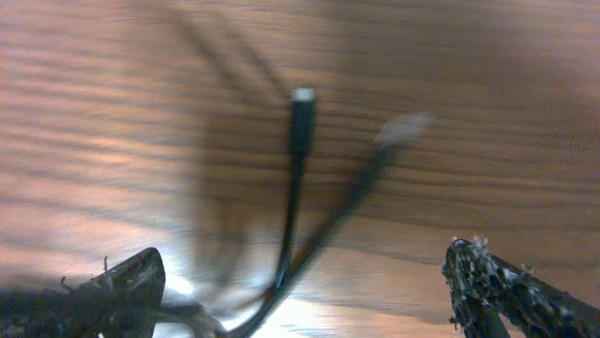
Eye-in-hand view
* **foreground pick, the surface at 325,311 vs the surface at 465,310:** the surface at 465,310
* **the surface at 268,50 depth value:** 0.133 metres
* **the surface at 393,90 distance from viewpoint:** 0.138 metres
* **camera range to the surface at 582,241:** 0.144 metres
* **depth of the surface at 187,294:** 0.128 metres
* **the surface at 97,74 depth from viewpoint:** 0.127 metres
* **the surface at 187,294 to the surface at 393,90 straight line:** 0.126 metres
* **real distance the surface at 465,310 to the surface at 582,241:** 0.115 metres
